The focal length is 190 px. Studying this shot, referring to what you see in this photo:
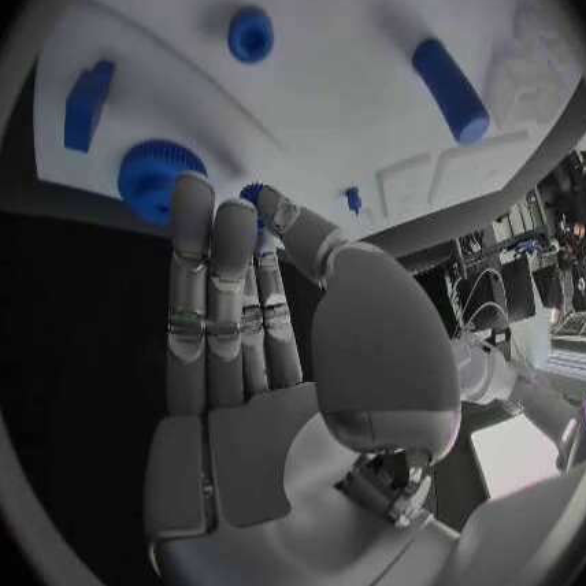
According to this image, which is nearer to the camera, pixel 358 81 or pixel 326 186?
pixel 358 81

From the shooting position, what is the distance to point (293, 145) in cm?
9.6

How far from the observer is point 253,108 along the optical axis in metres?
0.068

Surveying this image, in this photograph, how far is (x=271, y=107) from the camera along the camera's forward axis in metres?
0.068

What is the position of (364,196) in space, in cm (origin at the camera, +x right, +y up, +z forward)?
(7.5, 8.1, 17.3)

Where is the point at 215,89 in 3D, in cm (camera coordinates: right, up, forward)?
(-3.6, 7.1, 5.8)

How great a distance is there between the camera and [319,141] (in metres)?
0.097

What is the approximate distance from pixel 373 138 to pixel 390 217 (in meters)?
0.150

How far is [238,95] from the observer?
57 millimetres

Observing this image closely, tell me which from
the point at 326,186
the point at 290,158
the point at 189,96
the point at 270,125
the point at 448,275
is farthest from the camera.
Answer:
the point at 448,275

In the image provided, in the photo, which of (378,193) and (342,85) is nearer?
(342,85)

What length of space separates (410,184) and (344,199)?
69 mm

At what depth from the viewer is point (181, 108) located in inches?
2.41

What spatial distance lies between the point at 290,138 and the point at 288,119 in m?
0.013

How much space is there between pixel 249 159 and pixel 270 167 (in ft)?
0.054

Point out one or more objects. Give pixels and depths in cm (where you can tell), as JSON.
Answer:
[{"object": "blue cylinder", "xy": [449, 88]}, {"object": "large blue gear", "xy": [149, 177], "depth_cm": 7.9}, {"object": "board", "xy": [334, 103], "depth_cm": 7.0}, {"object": "blue block", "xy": [88, 104]}]

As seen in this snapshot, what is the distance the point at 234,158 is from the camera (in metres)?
0.102

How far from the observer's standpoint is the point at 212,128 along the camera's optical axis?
0.254 feet
